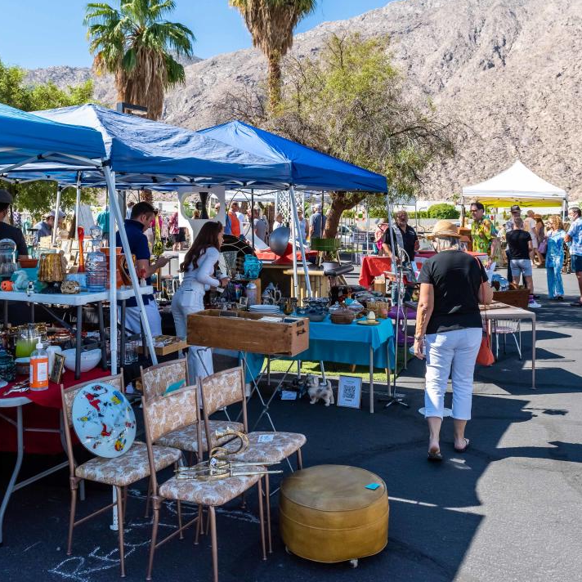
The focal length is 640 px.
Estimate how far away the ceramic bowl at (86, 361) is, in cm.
419.1
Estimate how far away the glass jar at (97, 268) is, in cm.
431.6
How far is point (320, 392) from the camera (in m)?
6.219
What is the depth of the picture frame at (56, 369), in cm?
384.2
